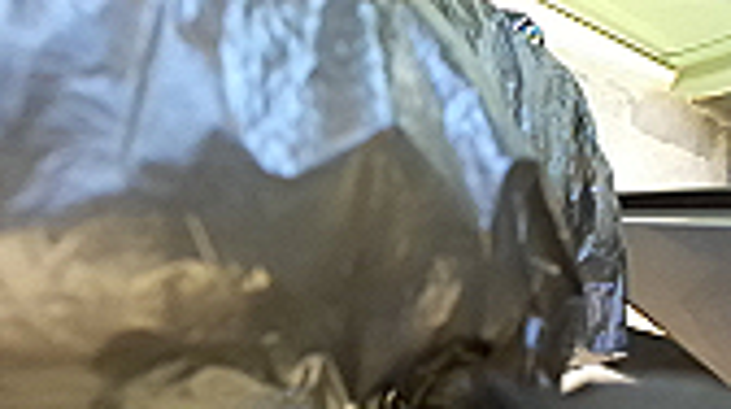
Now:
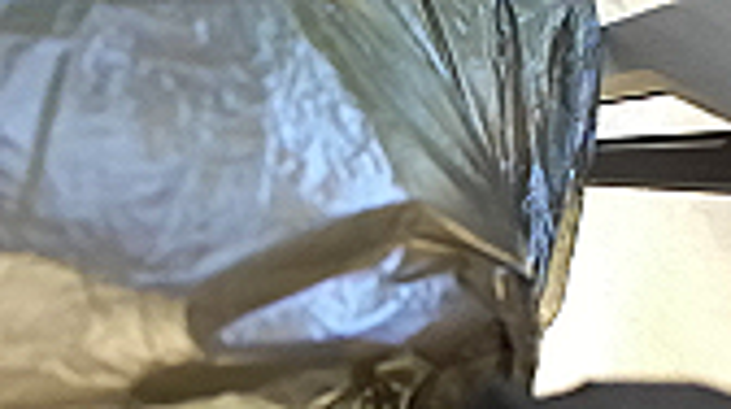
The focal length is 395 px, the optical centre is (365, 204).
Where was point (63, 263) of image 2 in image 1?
out of view
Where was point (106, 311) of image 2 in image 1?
out of view
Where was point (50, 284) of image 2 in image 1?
out of view
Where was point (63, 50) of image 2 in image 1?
out of view
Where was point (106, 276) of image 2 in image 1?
out of view
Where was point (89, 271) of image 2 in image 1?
out of view
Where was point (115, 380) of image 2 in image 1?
out of view
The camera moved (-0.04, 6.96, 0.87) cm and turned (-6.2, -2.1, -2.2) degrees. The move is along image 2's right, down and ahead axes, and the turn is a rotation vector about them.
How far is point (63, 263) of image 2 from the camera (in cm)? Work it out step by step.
In image 1: out of view, so can't triangulate
Depth by eye ≈ 8.3 cm
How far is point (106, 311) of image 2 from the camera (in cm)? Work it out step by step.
In image 1: out of view, so can't triangulate
Depth by eye ≈ 8.4 cm
